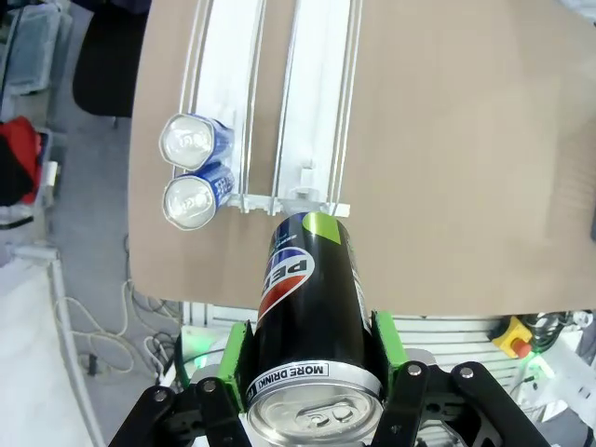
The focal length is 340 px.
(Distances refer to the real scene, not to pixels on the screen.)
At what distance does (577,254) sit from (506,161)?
0.278 m

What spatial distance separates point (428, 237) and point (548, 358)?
602 mm

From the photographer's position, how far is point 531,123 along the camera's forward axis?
17.06 inches

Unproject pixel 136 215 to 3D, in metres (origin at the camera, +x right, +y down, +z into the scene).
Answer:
(-0.236, -0.036, 0.432)

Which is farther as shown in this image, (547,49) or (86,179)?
(86,179)

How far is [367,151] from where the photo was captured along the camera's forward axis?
17.02 inches

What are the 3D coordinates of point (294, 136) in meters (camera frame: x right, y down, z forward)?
(-0.013, -0.133, 0.414)

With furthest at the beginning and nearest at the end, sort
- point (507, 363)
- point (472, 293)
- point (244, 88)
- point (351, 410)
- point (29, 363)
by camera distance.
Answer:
point (29, 363), point (507, 363), point (472, 293), point (244, 88), point (351, 410)

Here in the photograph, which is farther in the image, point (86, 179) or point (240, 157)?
point (86, 179)

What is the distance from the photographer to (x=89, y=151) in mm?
1249

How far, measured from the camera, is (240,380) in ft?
0.372

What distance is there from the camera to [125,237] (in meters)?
1.359

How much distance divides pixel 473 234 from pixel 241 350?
1.496ft

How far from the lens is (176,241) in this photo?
44.7 cm

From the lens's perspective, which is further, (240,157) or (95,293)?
(95,293)

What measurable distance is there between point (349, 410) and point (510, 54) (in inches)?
21.70

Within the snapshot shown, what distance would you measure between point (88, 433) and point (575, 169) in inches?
99.25

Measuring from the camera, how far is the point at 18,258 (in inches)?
51.59

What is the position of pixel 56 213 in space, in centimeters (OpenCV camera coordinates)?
(-118.7, -13.0, 130.3)

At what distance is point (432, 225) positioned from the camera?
1.534 ft

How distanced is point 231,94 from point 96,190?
1.232m

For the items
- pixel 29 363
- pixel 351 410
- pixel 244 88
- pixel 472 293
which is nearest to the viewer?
pixel 351 410

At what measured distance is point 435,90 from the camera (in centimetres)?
41.4
